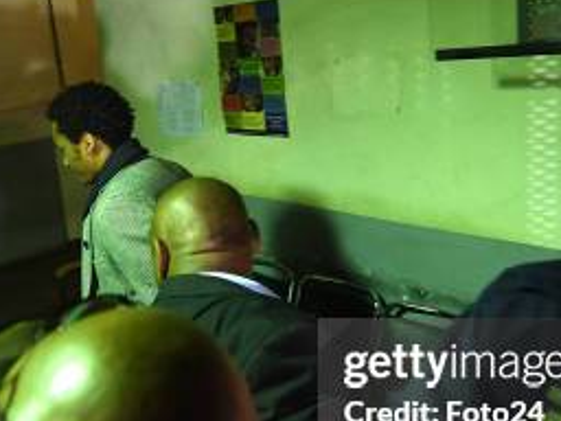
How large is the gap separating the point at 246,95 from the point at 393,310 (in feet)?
3.54

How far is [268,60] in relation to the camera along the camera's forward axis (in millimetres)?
2635

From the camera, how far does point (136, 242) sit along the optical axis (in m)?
2.16

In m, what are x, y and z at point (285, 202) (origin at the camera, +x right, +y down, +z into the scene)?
(0.01, -0.03, 2.73)

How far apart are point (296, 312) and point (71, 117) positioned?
4.82 ft

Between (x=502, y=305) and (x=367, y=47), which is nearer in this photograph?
(x=502, y=305)

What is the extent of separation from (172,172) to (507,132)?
1.05m

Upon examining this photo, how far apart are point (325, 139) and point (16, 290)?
10.4 feet

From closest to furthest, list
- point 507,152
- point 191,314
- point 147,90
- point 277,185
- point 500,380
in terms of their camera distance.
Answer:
point 500,380, point 191,314, point 507,152, point 277,185, point 147,90

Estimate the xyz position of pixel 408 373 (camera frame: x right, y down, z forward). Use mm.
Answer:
(280, 367, 1568)

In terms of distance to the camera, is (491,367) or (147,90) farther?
(147,90)

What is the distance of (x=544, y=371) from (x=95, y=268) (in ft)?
5.12

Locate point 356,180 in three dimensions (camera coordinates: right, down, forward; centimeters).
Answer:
(25, -10, 245)

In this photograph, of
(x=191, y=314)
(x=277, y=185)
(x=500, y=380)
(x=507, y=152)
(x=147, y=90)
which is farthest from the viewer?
(x=147, y=90)

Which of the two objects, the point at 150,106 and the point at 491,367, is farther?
the point at 150,106

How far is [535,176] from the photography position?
1955mm

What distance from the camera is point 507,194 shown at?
2.03 m

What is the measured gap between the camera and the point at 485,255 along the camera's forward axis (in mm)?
2110

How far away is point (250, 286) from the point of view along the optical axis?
1.57 meters

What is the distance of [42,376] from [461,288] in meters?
1.80

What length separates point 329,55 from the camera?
241 cm

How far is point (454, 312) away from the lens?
220 cm

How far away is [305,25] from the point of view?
2470 millimetres
